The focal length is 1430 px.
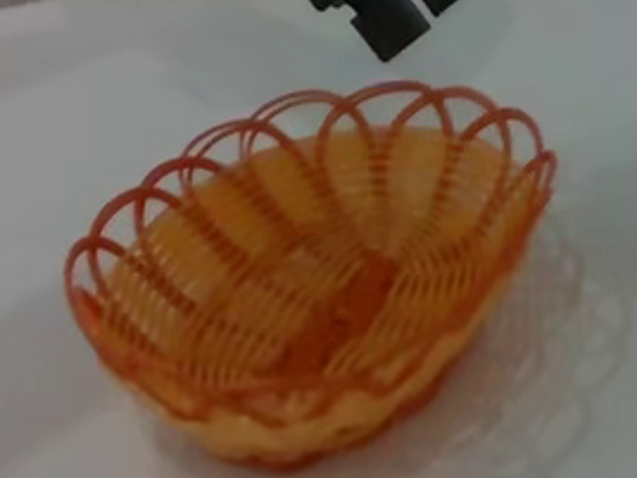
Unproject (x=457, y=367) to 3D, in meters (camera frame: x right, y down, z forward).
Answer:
(0.041, 0.038, 0.419)

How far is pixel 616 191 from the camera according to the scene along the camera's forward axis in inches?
19.86

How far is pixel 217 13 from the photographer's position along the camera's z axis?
72.0 centimetres

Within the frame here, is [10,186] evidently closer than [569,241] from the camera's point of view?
No

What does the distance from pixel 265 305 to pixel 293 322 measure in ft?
0.040

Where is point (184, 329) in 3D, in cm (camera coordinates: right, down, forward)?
(-4.1, 2.8, 43.9)

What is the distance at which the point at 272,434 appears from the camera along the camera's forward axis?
0.371 metres

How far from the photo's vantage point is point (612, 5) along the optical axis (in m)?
0.669

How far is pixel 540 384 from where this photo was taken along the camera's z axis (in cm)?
40.7

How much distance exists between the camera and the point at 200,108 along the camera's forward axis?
61.5cm

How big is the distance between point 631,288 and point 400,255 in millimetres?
73

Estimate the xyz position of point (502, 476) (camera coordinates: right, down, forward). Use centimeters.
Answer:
(4.8, 6.2, 37.1)

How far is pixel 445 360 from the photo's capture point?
1.264 ft

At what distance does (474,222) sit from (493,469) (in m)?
0.093

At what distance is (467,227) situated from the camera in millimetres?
443

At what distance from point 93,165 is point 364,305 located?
172mm

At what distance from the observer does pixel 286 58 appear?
0.656m

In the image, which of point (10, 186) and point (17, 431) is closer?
point (17, 431)

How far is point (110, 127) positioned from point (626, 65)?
8.58 inches

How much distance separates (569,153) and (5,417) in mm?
232
